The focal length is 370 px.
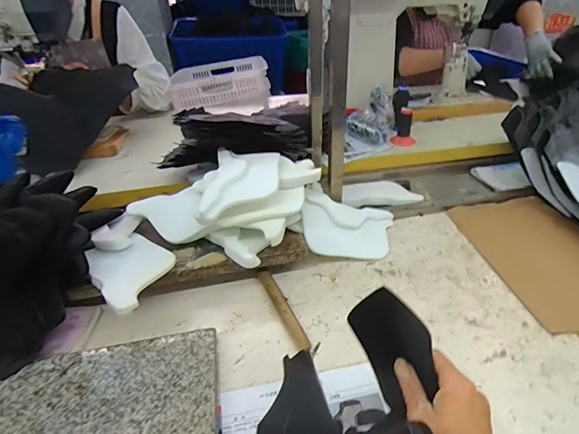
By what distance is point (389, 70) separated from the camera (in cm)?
109.0

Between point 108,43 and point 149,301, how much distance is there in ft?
2.95

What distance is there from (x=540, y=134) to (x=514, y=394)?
58.6cm

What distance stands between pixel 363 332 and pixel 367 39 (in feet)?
3.12

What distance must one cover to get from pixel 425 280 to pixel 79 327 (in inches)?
22.61

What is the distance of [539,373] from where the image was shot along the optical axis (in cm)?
50.2

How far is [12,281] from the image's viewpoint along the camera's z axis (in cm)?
53.9

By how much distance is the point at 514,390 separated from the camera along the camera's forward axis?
0.49 metres

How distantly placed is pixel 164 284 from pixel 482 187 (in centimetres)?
75.5

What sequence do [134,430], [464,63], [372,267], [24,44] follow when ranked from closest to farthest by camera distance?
[134,430] → [372,267] → [24,44] → [464,63]

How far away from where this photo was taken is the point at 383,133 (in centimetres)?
95.9

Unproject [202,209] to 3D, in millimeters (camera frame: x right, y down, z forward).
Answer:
(-136, -13, 602)

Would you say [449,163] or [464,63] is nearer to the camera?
[449,163]

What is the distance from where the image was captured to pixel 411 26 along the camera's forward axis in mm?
1327

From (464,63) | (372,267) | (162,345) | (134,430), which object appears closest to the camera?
(134,430)

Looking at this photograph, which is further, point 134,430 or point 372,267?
point 372,267

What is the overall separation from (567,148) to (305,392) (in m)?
0.78

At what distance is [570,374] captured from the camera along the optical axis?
1.624 feet

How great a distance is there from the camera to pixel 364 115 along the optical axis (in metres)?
1.00

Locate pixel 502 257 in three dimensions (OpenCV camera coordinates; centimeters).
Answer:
(42.3, 7.9, 69.8)

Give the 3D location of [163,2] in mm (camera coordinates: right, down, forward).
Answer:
(-749, -1287, 2294)

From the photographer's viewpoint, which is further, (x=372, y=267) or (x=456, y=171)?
(x=456, y=171)

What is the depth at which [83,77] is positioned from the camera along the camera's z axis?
0.95 metres
